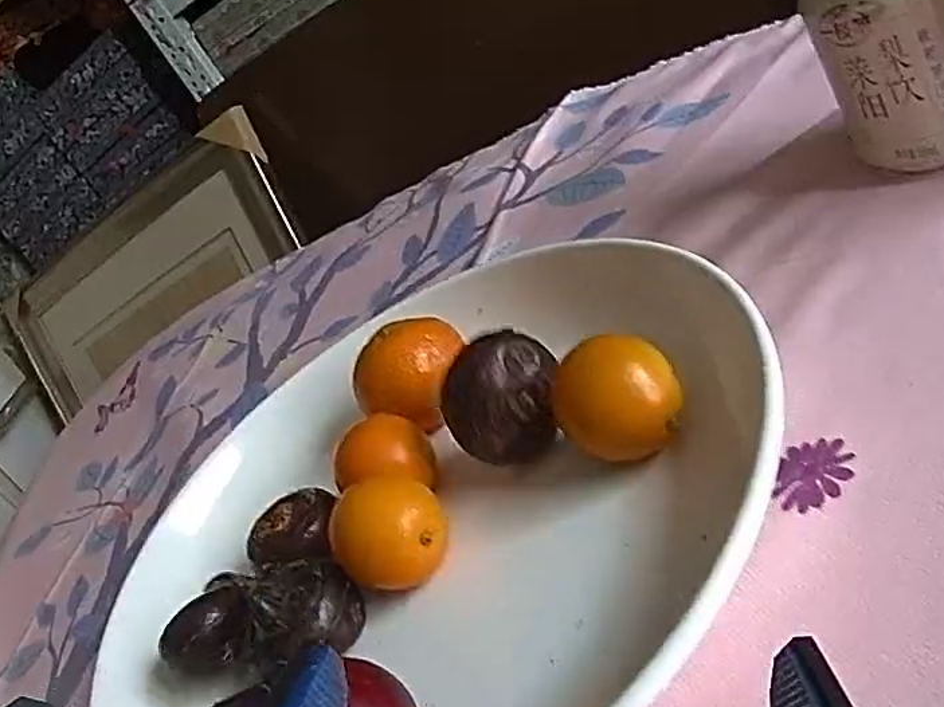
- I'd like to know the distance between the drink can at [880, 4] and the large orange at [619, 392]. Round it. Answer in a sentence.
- The distance of the drink can at [880, 4] from the large orange at [619, 392] is about 0.17m.
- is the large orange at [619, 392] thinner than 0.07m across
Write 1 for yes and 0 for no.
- 1
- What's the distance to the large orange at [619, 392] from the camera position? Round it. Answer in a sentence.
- The depth at the large orange at [619, 392] is 0.23m.
